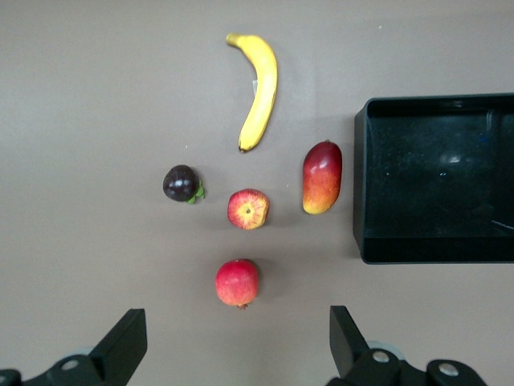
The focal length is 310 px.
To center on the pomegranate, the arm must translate left.
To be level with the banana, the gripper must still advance 0.338 m.
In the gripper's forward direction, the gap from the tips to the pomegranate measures 0.344 m.
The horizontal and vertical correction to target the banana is 0.002 m right and 0.263 m up.
